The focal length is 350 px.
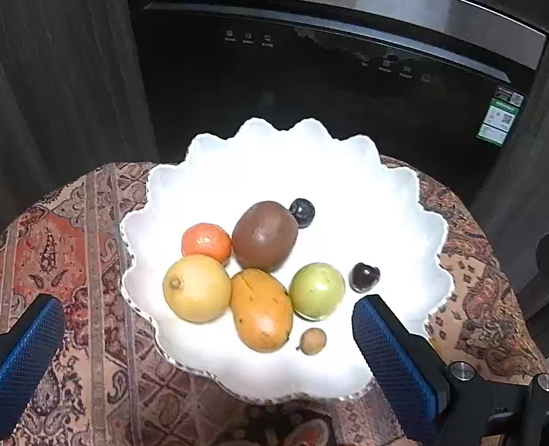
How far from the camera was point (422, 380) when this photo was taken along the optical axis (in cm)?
7.4

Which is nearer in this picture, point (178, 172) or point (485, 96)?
point (178, 172)

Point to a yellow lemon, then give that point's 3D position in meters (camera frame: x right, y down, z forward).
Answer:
(196, 288), at (-0.057, 0.049, 0.253)

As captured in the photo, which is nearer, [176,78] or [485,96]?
[485,96]

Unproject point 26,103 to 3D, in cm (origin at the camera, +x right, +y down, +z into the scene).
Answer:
(-33.2, -16.2, 37.0)

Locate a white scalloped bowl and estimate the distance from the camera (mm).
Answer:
(394, 203), 345 mm

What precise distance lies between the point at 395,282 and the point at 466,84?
0.27 metres

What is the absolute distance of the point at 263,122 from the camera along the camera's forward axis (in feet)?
1.22

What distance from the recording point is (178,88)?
0.54 meters

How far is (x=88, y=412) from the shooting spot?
0.23 meters

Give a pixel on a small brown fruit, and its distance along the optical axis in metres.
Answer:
(311, 340), 0.278 metres

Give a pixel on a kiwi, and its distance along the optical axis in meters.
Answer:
[265, 235], 0.304 meters

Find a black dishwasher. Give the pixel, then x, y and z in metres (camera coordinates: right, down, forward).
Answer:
[326, 66], at (0.077, -0.206, 0.436)

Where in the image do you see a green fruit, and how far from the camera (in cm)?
[317,290], 28.1 cm

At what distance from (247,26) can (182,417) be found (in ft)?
1.50

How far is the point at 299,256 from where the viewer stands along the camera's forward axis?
1.133 feet

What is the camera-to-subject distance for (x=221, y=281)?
270mm

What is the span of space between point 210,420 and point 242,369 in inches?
2.05

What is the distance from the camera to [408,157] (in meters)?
0.50

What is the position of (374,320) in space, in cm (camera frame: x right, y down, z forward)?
(3.1, 2.9, 10.0)

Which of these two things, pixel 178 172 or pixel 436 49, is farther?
pixel 436 49

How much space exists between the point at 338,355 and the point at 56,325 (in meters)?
0.24

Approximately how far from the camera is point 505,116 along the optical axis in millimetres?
388
